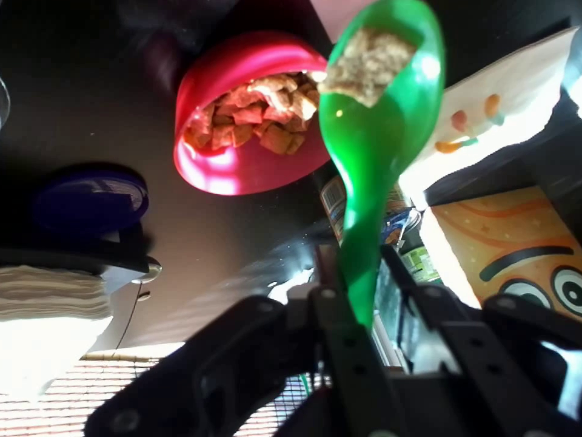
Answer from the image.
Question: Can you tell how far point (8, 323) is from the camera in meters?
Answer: About 0.324 meters

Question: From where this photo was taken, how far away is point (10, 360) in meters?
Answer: About 0.373 meters

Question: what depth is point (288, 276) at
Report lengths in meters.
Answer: About 0.682 meters

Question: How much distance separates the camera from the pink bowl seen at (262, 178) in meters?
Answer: About 0.334 meters

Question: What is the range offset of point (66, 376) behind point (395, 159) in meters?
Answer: About 1.096 meters

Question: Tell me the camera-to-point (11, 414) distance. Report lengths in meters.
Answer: About 1.125 meters

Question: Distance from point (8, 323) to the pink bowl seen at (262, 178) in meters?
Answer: About 0.217 meters

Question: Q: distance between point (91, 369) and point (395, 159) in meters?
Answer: About 1.385 meters

